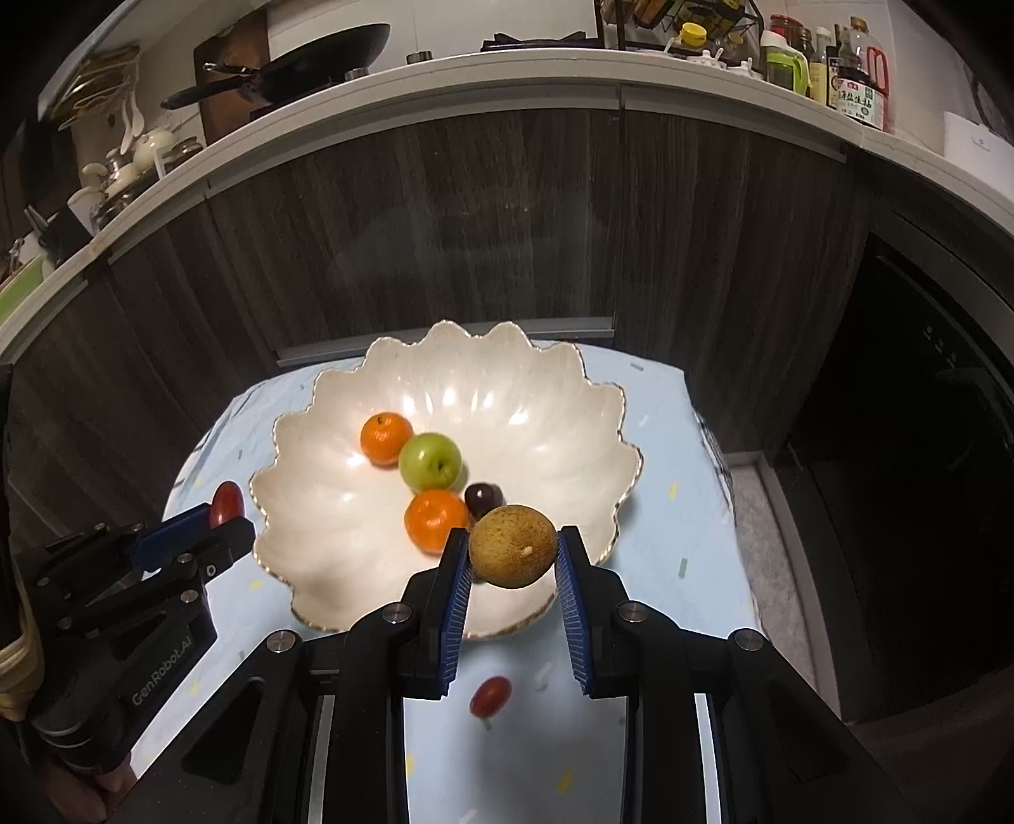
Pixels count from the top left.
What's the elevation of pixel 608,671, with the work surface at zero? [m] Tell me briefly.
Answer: Its height is 0.185 m.
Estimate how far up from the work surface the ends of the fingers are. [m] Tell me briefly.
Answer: The drop is 0.139 m.
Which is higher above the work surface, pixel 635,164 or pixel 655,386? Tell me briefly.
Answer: It's pixel 635,164.
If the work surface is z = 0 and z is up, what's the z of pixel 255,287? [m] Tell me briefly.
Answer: It's 0.074 m up.
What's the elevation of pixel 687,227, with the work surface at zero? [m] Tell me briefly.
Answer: It's 0.084 m up.
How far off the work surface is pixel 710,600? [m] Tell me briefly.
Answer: Its height is 0.000 m.
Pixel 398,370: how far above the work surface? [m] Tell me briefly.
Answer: Its height is 0.037 m.
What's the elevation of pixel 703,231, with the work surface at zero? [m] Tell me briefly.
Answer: It's 0.080 m up.
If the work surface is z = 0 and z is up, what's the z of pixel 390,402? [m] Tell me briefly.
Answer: It's 0.019 m up.
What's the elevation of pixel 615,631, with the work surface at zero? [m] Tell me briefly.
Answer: Its height is 0.180 m.
